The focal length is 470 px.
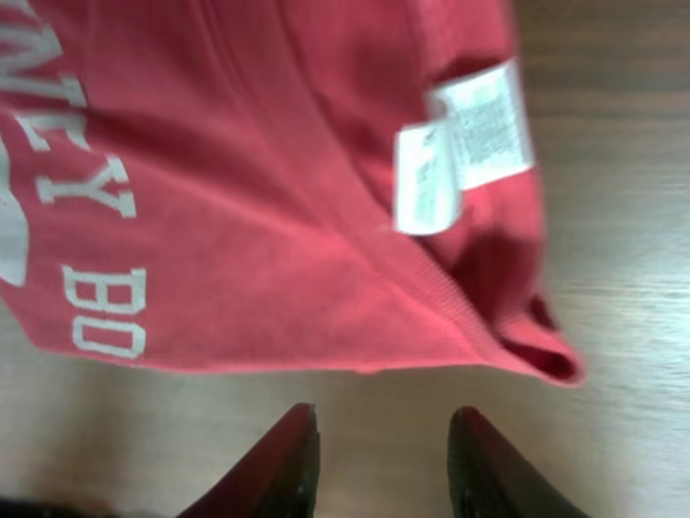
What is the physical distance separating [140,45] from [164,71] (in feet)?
0.040

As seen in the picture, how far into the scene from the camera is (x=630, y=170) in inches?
6.41

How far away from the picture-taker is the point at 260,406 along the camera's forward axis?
28.5 cm

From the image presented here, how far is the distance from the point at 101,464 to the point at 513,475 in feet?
1.275

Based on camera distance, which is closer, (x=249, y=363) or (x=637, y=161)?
(x=637, y=161)

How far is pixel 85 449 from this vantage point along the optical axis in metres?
0.363

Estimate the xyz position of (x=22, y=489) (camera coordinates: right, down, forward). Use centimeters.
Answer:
(-27.6, 19.9, 42.2)

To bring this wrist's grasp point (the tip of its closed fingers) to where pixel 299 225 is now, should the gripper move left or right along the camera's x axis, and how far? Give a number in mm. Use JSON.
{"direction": "left", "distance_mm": 26}

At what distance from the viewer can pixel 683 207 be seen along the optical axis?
0.538 feet

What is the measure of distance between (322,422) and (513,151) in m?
0.191

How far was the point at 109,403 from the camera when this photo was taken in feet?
1.064

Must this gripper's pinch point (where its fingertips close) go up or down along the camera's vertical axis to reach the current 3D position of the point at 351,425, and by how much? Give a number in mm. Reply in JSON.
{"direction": "down", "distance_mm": 62}

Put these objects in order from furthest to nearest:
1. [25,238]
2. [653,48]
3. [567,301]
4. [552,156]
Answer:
1. [25,238]
2. [567,301]
3. [552,156]
4. [653,48]

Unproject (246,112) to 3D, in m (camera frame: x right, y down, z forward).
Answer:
(-0.037, -0.055, 0.179)

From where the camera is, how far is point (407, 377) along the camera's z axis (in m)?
0.243

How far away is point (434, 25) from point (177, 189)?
122 millimetres

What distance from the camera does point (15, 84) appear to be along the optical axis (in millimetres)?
200

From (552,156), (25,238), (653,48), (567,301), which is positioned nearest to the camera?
(653,48)

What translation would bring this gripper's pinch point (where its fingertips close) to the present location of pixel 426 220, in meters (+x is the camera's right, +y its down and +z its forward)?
(0.023, -0.049, 0.080)

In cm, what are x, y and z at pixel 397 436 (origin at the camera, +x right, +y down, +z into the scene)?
(3.1, 10.2, 26.7)

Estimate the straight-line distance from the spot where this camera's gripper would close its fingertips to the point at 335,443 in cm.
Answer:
20.5

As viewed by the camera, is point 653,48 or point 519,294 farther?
point 519,294

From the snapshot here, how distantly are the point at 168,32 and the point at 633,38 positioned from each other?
16.1cm

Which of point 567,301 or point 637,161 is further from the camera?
point 567,301

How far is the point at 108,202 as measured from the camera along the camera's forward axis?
0.216 m

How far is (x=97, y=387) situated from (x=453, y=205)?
271mm

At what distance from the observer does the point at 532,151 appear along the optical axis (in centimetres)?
17.0
